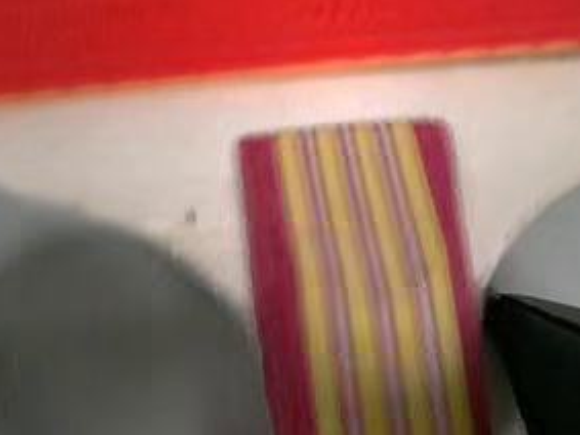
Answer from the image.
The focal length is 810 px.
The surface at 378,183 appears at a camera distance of 10cm.
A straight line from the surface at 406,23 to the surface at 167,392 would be 6cm long.
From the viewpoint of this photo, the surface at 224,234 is 10cm away.
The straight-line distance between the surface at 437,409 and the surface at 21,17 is 7cm.
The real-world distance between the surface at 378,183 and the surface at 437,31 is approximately 2cm.
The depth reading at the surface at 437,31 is 11cm.
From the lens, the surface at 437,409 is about 9cm away.
